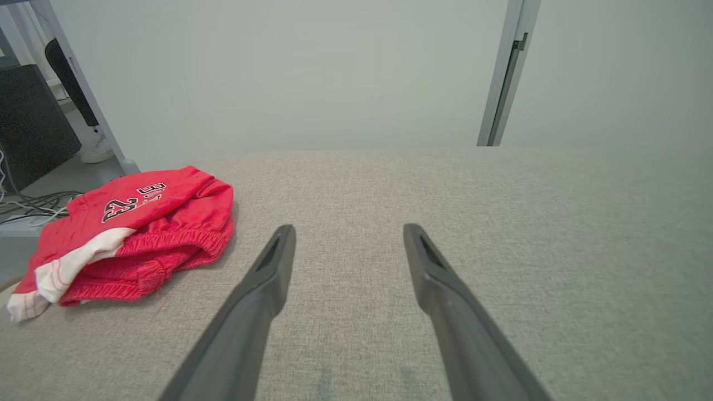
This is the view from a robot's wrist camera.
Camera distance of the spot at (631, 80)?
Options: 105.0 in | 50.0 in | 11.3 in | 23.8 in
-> 23.8 in
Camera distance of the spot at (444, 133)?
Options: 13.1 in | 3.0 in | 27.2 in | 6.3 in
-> 27.2 in
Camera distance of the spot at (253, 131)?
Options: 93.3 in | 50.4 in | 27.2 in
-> 27.2 in
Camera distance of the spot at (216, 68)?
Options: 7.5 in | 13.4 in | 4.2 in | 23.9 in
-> 23.9 in
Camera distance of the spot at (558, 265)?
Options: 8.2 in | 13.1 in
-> 8.2 in
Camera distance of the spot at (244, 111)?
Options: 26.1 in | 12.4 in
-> 26.1 in
